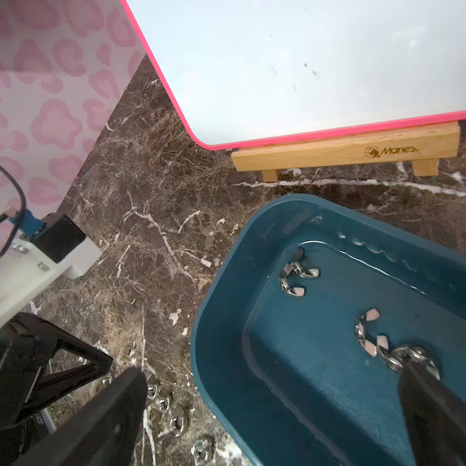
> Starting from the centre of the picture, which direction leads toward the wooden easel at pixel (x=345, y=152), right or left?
Right.
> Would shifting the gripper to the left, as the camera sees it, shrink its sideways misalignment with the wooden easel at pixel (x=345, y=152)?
No.
